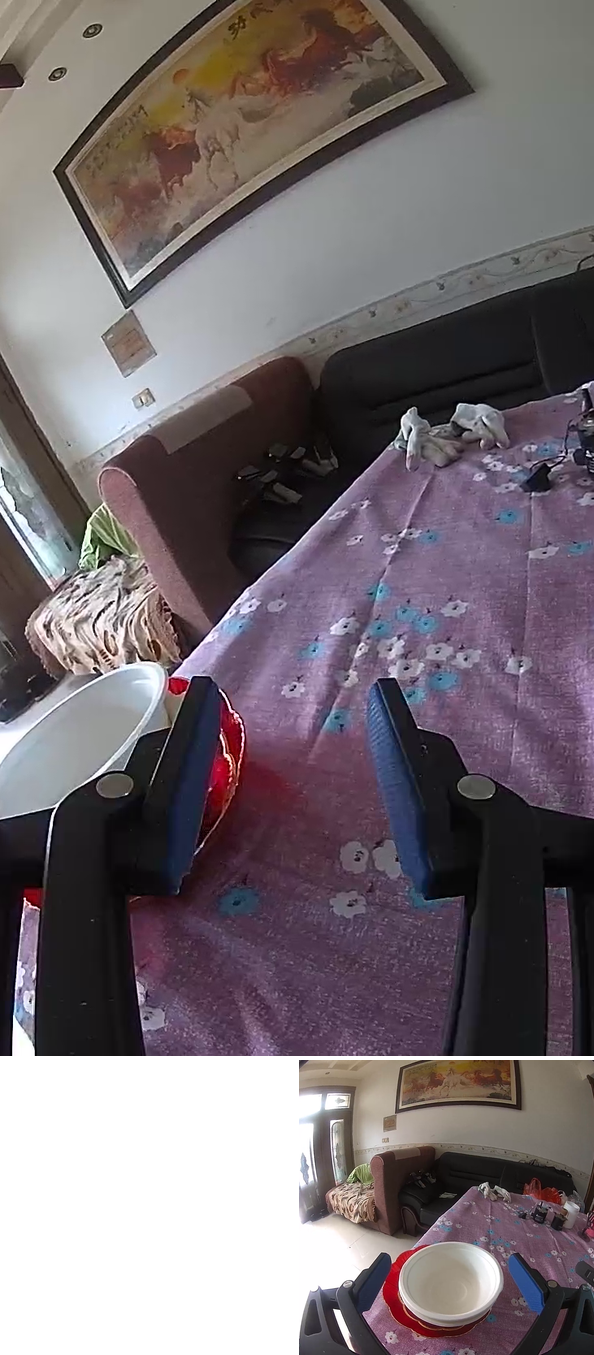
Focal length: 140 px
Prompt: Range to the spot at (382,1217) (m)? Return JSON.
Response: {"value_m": 1.40}

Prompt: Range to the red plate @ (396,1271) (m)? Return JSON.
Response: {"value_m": 0.24}

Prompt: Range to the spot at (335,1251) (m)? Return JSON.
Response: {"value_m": 1.17}

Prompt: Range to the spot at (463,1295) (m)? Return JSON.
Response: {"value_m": 0.20}

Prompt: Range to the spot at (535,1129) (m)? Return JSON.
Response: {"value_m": 1.30}

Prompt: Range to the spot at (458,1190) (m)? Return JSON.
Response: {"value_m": 1.67}

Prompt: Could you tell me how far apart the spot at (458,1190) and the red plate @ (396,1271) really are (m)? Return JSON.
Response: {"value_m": 1.48}

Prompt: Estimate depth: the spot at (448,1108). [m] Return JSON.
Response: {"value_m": 1.59}

